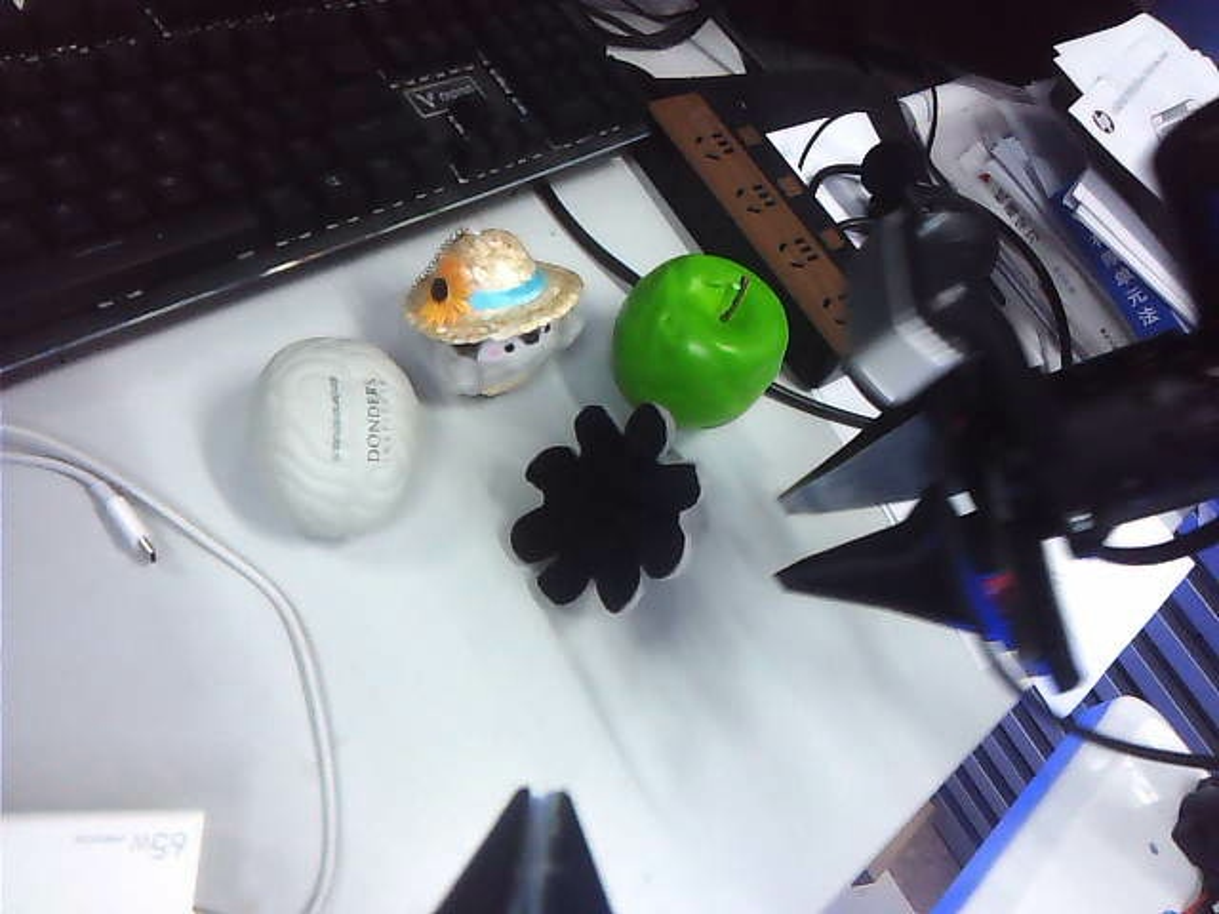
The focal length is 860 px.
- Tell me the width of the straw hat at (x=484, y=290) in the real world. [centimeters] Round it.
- 5 cm wide.
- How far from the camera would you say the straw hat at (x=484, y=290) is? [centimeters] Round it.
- 34 cm or so.
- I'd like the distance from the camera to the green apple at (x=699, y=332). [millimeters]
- 376 mm or so.
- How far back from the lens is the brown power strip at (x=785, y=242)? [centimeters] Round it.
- Looks like 49 cm.
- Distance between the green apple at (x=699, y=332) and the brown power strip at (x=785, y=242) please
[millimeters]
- Approximately 146 mm.
